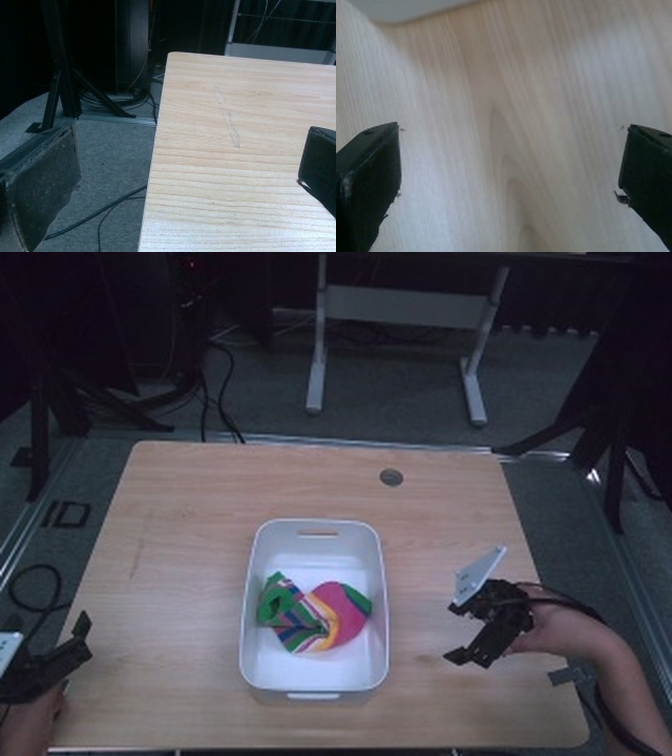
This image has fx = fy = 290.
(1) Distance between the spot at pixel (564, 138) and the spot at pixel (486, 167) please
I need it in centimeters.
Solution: 5.2 cm
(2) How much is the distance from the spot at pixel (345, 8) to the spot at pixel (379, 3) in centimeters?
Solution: 4.9 cm
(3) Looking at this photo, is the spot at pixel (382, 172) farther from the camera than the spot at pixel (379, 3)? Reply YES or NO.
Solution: NO
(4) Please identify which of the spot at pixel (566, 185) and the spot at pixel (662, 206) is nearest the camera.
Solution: The spot at pixel (662, 206)
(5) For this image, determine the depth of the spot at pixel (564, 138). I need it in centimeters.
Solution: 18.8 cm
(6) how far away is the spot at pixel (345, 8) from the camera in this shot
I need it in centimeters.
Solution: 19.8 cm
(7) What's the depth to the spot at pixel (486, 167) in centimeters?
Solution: 18.6 cm
